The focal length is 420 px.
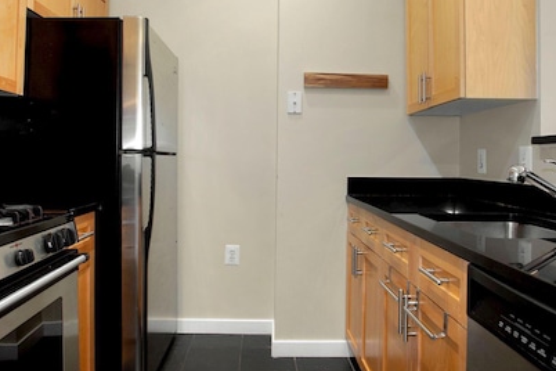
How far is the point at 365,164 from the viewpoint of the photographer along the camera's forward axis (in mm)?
2398

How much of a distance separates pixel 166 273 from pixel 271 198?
2.63 feet

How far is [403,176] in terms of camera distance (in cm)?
241

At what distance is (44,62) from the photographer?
1794mm

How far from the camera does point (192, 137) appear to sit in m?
2.68

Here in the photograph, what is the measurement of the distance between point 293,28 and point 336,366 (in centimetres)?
188

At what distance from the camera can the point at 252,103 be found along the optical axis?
2684mm

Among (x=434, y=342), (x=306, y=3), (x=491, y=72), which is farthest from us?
(x=306, y=3)

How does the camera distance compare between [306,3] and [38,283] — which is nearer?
[38,283]

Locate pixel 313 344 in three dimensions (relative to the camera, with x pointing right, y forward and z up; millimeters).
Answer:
(199, 2426, -886)

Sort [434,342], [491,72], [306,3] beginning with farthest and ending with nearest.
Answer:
[306,3]
[491,72]
[434,342]

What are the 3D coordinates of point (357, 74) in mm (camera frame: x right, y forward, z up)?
(455, 2361, 640)

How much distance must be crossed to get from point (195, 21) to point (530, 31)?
1889 millimetres

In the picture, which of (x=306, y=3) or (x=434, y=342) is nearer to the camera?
(x=434, y=342)

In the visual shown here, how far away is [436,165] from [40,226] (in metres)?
2.00

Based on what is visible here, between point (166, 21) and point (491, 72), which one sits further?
point (166, 21)

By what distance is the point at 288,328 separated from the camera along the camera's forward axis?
242 centimetres

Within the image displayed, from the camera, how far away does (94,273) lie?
183cm

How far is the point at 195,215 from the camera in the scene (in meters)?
2.71

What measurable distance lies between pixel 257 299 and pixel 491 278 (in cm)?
201

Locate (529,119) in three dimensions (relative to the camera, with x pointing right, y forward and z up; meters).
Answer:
(1.05, 1.75, 0.28)

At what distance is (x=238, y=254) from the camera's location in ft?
8.98

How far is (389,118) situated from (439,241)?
1.35 meters
